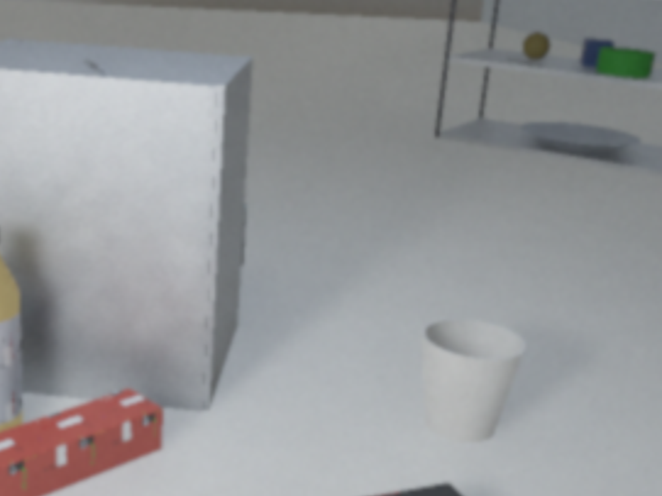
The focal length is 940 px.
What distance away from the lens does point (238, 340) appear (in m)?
1.008

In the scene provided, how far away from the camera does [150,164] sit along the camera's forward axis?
782mm

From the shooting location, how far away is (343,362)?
0.979 m

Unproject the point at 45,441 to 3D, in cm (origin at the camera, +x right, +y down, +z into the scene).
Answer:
(-21.7, 14.7, 70.1)

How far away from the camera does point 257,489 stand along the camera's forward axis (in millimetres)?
737

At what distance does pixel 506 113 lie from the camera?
2.573 m

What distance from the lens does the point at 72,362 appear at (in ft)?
2.757

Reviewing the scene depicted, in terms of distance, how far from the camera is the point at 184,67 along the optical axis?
2.800 feet

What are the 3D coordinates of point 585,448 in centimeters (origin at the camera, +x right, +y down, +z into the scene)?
(22.6, 17.9, 85.4)

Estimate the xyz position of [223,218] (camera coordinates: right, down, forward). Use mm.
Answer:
(-95, -26, 834)

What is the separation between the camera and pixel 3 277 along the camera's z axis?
743 mm

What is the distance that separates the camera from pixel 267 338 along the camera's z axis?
1021 mm
